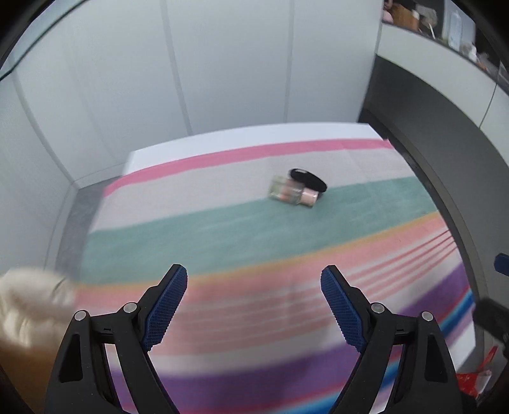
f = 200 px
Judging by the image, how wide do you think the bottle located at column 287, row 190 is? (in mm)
I'd estimate 30 millimetres.
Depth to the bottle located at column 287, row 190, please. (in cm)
That's 25.0 centimetres.
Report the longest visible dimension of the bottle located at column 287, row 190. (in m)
0.064 metres, roughly.
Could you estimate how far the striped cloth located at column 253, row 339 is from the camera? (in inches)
6.7 inches.
